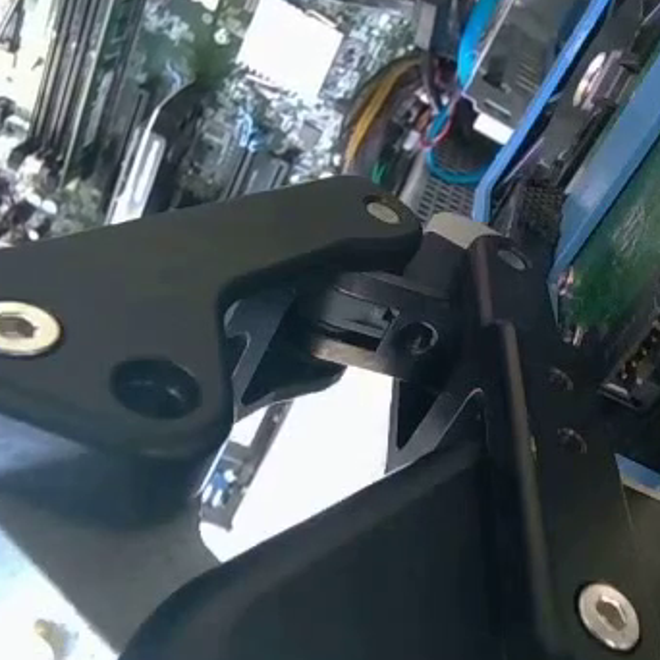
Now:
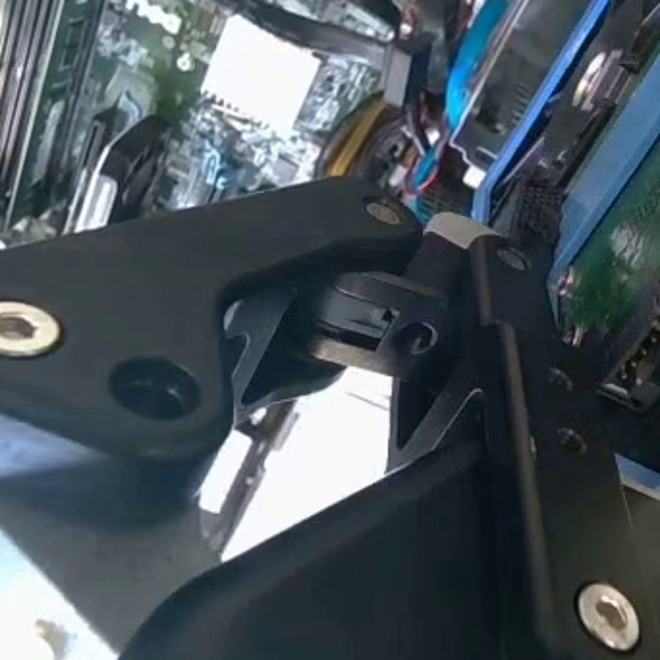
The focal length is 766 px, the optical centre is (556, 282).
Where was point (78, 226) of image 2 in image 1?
[128, 183]
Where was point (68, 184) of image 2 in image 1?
[114, 148]
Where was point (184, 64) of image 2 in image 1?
[220, 38]
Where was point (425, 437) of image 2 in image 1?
on the gripper
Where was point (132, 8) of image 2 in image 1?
out of view
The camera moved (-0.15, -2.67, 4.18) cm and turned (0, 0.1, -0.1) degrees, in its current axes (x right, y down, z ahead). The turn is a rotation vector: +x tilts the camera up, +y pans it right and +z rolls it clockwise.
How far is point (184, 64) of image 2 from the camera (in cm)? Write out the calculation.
In image 1: (220, 38)
Lens distortion: small
Without the rotation = (220, 38) rotated by (0, -0.1, 0.1) degrees = (219, 37)
Disparity in x = 219 - 184 = 35 px
Pixels from centre = 219 - 556 = -337 px
Depth = (focal length · move right - pixels from centre · move ahead) / disparity = (766 · (-0.15) - (-337) · 4.18) / 35 = (-114.9 - (-1408.66)) / 35 = 1293.76 / 35 = 37.0 cm
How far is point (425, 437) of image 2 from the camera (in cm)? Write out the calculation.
In image 1: it moves with the camera, so can't triangulate
Depth by eye ≈ 10.2 cm
